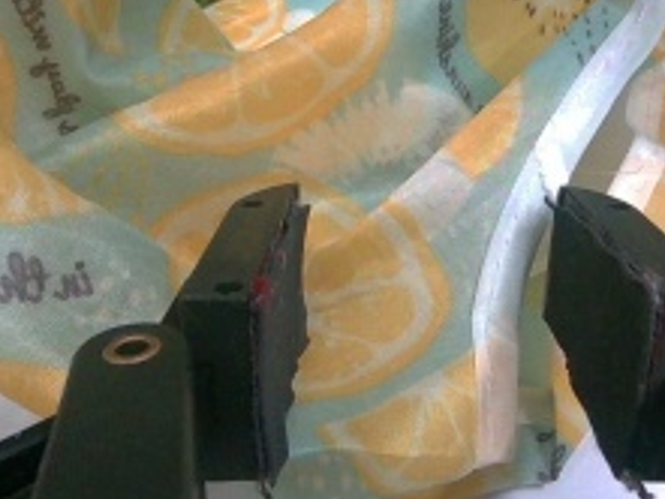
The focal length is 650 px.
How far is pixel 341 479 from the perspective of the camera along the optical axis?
0.09 metres

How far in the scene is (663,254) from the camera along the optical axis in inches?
3.05

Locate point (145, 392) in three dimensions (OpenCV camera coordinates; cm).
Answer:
(-1.7, 1.3, 6.3)

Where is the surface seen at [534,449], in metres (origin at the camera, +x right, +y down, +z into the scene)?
(0.033, 0.032, 0.106)

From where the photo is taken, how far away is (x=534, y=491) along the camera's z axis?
0.11 meters

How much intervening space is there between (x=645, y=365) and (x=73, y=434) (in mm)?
60

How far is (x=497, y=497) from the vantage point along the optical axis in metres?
0.11

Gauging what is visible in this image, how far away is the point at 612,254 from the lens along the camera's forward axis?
7.9 centimetres

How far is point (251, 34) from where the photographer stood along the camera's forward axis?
0.588 ft

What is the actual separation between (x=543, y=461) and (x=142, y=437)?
7.4cm

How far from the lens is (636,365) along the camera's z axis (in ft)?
0.24

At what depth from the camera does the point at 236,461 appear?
0.08 m

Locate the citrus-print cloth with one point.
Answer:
[362, 115]
